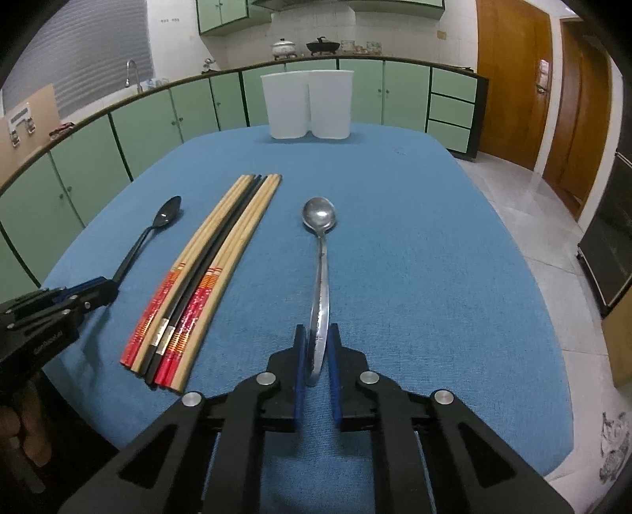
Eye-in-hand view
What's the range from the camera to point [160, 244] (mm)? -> That's 199 millimeters.
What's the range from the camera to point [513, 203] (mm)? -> That's 1177 millimeters.
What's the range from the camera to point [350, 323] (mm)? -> That's 136 millimeters.
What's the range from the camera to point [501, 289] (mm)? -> That's 142 millimeters.
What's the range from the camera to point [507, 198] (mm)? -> That's 1210 millimeters.
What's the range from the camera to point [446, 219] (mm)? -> That's 200 millimeters.
